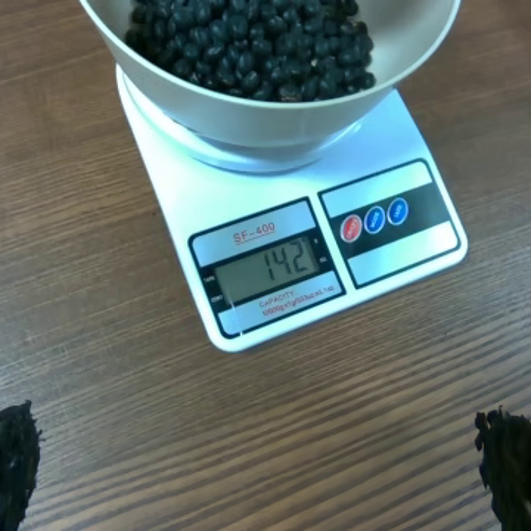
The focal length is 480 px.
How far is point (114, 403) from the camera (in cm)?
23.6
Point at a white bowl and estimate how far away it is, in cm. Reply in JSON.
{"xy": [409, 22], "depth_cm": 23.6}
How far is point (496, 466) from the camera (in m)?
0.095
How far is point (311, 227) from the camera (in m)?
0.252
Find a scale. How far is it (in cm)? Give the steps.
Location: (314, 226)
Endpoints: (164, 215), (415, 123)
Apparent size = sqrt((415 - 164)**2 + (215 - 123)**2) = 267 px
Real size ~ 15.0 cm
Depth = focal length * real size / apparent size = 480 * 15.0 / 267 = 27.0 cm
